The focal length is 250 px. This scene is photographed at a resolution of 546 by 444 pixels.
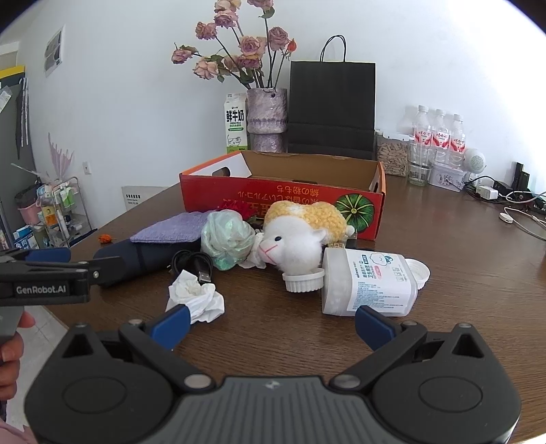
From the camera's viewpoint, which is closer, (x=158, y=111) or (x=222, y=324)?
(x=222, y=324)

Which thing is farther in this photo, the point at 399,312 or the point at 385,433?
the point at 399,312

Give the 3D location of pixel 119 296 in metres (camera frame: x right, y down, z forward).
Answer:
(-0.178, 0.058, 0.251)

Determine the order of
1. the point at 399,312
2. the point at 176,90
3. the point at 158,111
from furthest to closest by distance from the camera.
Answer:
the point at 158,111 > the point at 176,90 > the point at 399,312

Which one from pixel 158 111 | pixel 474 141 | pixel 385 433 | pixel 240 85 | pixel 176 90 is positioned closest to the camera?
pixel 385 433

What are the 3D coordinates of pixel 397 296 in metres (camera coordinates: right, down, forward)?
(0.106, 0.042, 0.197)

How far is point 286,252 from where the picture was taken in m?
0.24

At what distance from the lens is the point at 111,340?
0.239 ft

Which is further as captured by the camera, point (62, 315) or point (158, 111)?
point (158, 111)

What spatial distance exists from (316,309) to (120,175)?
1380mm

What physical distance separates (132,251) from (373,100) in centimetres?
66.4

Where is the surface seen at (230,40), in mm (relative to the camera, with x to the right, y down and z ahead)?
(-156, -748, 687)

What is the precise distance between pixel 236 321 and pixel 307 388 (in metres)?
0.18

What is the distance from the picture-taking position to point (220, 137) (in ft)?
2.96

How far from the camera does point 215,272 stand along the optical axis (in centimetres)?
28.8

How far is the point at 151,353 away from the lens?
0.07 m

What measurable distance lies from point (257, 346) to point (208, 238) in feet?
0.42

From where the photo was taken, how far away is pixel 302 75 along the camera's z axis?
2.013 feet

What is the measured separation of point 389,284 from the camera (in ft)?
0.65

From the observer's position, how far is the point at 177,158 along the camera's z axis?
101.4cm

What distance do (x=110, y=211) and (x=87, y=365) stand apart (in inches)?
65.63

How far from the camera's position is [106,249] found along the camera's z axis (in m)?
0.28

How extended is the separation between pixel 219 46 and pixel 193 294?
925 millimetres
